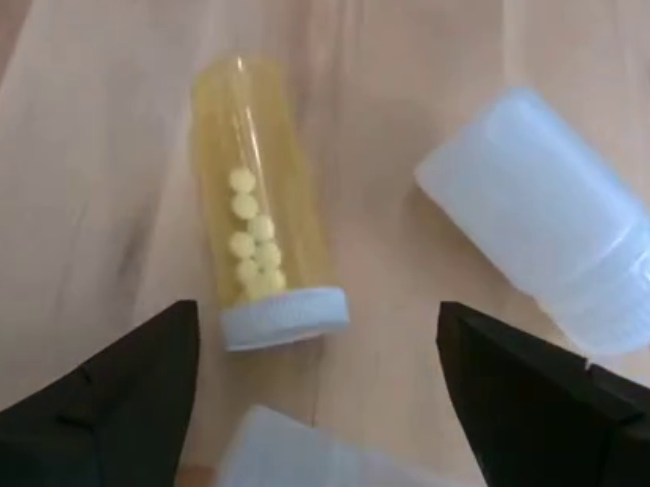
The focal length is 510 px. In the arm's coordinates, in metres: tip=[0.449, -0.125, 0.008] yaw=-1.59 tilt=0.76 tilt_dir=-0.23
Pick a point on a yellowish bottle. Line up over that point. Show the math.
Yellowish bottle: pixel (256, 218)
Where the gripper would land: (325, 317)
Gap right in the image ≈ -0.015 m
Gap up in the image ≈ 0.021 m
Image right, in the arm's axes = (cos(yaw), sin(yaw)) = (cos(-1.59), sin(-1.59)) = (-0.019, -1.000)
Image up, in the arm's axes = (-sin(yaw), cos(yaw)) = (1.000, -0.019)
Move = gap right · image right + gap up · image up = -0.015 · (-0.019, -1.000) + 0.021 · (1.000, -0.019) = (0.021, 0.015) m
Target = tip + move = (0.449, -0.125) + (0.021, 0.015) = (0.470, -0.110) m
Length of the move = √(0.021² + 0.015²) = 0.026 m
Lined up to begin with (within 0.02 m)? 0.026 ≥ 0.02, so no
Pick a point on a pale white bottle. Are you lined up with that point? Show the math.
Pale white bottle: pixel (560, 219)
Where the gripper would land: (325, 317)
Gap right in the image ≈ 0.046 m
Gap up in the image ≈ 0.018 m
Image right, in the arm's axes = (cos(yaw), sin(yaw)) = (cos(-1.59), sin(-1.59)) = (-0.019, -1.000)
Image up, in the arm's axes = (-sin(yaw), cos(yaw)) = (1.000, -0.019)
Move = gap right · image right + gap up · image up = 0.046 · (-0.019, -1.000) + 0.018 · (1.000, -0.019) = (0.017, -0.046) m
Target = tip + move = (0.449, -0.125) + (0.017, -0.046) = (0.466, -0.171) m
Length of the move = √(0.017² + (-0.046)²) = 0.049 m
Lined up (within 0.02 m)? 0.049 ≥ 0.02, so no
